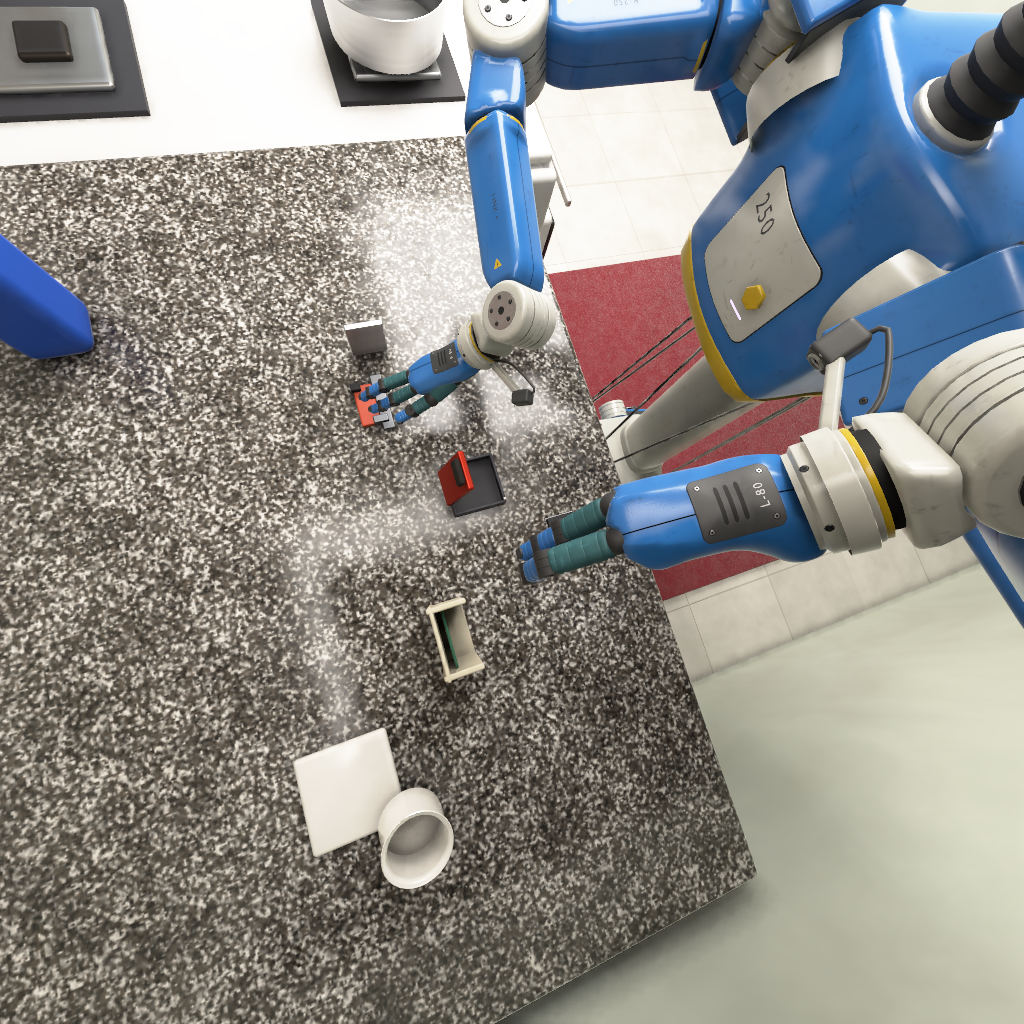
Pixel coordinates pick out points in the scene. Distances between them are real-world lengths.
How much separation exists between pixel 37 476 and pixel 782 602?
7.310ft

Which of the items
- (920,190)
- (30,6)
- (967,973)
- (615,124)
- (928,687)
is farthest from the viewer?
(615,124)

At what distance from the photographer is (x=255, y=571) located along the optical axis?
2.100ft

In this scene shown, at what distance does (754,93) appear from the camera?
0.494m

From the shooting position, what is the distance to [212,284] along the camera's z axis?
2.336 feet

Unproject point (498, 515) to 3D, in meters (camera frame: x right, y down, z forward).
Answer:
(-0.023, 0.006, 0.723)

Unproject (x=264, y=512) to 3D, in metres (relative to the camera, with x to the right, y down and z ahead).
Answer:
(-0.386, 0.001, 0.658)

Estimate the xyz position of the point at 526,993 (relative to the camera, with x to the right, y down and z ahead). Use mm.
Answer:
(21, 682, 598)

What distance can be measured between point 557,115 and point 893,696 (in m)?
2.752

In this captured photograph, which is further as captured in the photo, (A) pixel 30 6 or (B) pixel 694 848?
(A) pixel 30 6

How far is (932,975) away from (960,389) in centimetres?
77.7

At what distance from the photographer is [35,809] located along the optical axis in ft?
1.779

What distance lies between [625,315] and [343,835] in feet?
6.643

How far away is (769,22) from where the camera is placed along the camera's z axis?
17.85 inches

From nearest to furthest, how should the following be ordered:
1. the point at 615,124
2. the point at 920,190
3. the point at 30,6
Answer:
the point at 920,190, the point at 30,6, the point at 615,124

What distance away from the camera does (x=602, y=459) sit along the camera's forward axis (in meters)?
0.778

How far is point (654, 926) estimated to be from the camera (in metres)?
0.644

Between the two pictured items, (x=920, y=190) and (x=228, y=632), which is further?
(x=228, y=632)

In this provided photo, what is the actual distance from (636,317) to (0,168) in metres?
1.891

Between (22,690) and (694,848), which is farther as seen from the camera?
(694,848)

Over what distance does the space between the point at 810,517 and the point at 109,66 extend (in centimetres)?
130.7

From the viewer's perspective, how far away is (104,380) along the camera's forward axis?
2.145ft

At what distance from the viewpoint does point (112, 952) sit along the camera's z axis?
1.736 feet
